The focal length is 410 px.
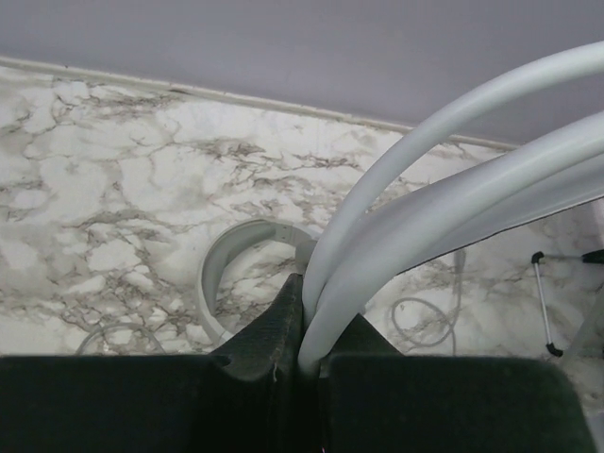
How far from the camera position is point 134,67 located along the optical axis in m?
0.61

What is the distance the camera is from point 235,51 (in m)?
0.56

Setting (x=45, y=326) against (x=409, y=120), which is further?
(x=409, y=120)

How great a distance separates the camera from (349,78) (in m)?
0.59

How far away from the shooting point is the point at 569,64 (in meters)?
0.08

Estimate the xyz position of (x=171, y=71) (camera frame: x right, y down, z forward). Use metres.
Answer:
(-0.188, -0.225, 0.611)

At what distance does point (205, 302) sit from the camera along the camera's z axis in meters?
0.46

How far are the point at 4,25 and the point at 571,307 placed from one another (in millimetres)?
891

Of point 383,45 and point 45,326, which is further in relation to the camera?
point 383,45

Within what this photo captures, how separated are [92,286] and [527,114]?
2.218ft

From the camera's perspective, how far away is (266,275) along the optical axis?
548mm

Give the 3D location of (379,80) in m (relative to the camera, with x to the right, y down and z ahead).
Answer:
(0.114, -0.212, 0.588)

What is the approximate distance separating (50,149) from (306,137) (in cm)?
34.5

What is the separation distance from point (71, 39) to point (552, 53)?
0.64 metres

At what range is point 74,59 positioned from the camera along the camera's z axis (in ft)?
1.99

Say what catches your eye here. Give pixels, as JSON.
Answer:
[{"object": "band", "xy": [521, 166]}]

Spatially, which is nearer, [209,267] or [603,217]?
[209,267]

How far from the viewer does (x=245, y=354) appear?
0.08 m
